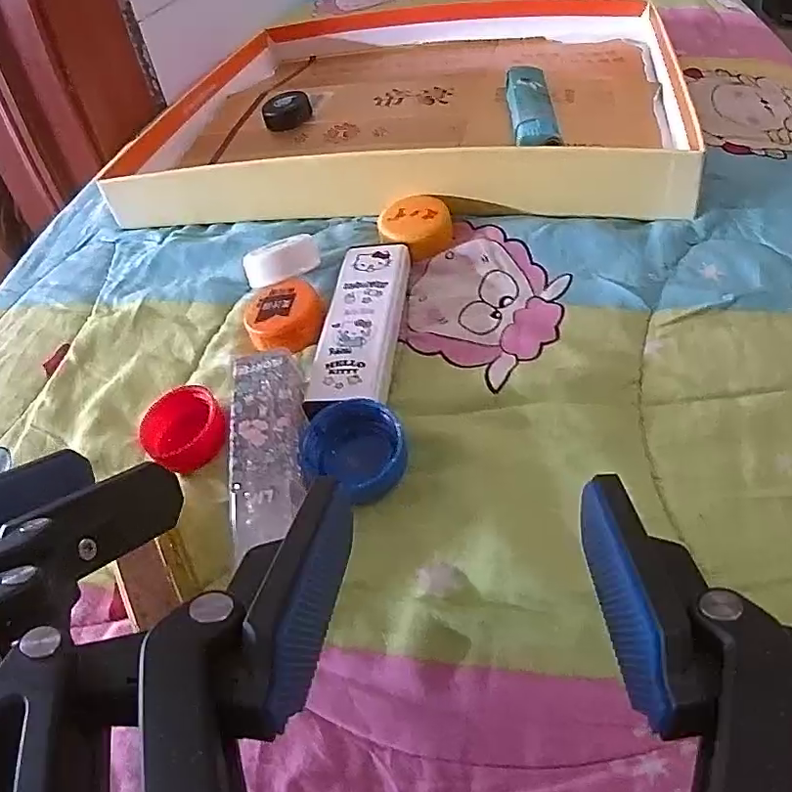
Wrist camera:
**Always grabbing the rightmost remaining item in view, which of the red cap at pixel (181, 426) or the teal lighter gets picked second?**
the red cap

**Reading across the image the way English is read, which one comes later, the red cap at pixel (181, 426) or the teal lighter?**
the teal lighter

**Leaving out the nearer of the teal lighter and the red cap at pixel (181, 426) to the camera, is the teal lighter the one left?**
yes

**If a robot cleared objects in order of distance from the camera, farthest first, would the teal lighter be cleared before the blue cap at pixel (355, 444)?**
yes

